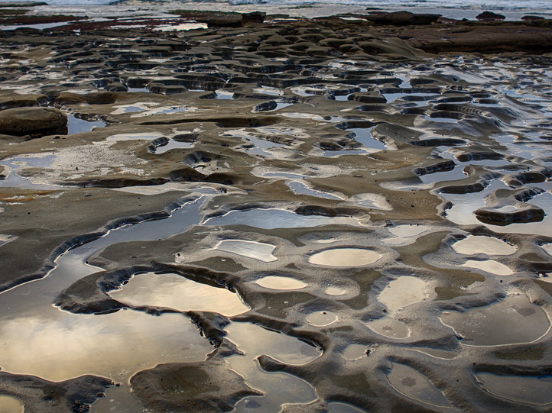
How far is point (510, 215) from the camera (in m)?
3.17
